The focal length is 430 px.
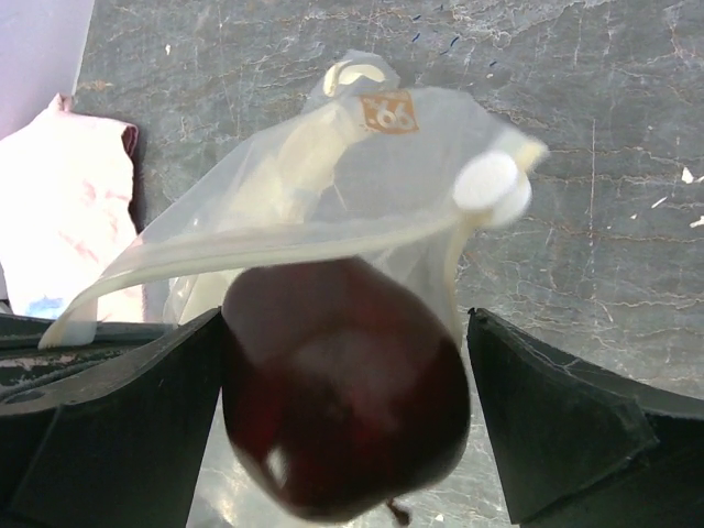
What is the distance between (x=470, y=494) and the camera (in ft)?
0.886

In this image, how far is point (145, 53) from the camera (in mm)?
431

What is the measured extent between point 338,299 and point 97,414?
64 millimetres

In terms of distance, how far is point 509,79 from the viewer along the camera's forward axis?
0.261 meters

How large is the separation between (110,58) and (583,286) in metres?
0.507

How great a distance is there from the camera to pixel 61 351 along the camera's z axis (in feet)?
0.340

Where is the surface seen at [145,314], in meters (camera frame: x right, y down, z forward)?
(-0.203, 0.048, 0.421)

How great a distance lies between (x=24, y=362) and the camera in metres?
0.096

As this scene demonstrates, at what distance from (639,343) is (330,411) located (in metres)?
0.199

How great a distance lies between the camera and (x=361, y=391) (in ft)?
0.361

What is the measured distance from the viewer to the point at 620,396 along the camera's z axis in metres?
0.074

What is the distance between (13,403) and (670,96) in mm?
291

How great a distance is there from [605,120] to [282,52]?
244 mm

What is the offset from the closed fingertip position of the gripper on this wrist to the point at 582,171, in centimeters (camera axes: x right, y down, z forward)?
(13.2, -7.0, 9.2)

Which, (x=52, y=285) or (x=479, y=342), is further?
(x=52, y=285)

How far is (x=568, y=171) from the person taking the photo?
24.5 cm

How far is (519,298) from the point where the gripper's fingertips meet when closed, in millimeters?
149

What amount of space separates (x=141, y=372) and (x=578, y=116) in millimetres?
255

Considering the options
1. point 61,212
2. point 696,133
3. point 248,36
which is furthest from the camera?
point 61,212

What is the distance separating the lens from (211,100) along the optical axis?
384 mm

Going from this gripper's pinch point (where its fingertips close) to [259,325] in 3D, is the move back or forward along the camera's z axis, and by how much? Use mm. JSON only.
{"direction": "back", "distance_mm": 28}

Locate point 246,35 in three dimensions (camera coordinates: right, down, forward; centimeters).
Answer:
(-9.0, -19.6, 36.4)

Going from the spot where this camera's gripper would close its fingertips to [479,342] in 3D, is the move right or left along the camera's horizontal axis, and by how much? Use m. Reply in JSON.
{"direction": "right", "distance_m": 0.043}

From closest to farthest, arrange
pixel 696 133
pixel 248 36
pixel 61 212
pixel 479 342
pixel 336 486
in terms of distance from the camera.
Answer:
pixel 336 486
pixel 479 342
pixel 696 133
pixel 248 36
pixel 61 212

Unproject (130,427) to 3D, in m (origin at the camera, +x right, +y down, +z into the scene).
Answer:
(-0.044, 0.032, 0.084)

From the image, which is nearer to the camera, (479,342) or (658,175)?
(479,342)

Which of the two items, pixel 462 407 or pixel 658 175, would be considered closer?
pixel 462 407
